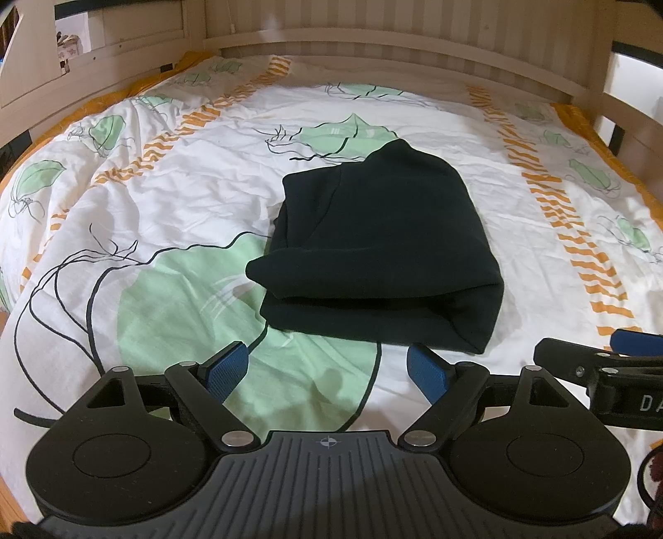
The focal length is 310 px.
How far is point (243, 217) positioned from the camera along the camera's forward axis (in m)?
0.336

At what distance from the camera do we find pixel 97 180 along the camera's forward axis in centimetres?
38.5

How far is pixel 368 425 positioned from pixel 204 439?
0.137 meters

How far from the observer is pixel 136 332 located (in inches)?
6.10

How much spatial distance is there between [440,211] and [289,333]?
161 mm

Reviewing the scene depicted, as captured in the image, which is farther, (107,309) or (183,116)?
(183,116)

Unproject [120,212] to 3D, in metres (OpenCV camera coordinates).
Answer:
(-0.264, -0.084, 0.314)

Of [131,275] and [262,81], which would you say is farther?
[262,81]

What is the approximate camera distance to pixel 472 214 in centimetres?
27.5

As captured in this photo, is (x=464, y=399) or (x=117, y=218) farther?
(x=117, y=218)

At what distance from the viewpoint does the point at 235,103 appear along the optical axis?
28.77 inches

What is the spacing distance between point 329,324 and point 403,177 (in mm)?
171

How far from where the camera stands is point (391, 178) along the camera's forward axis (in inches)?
11.25

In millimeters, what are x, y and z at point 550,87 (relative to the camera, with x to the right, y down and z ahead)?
(915, -794, 837)

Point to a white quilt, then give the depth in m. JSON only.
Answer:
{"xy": [165, 199], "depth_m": 0.364}

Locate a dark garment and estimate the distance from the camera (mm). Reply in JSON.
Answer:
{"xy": [381, 253], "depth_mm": 205}

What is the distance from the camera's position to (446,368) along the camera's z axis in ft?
0.339

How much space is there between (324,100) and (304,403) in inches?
30.79

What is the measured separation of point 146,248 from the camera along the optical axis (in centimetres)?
25.8
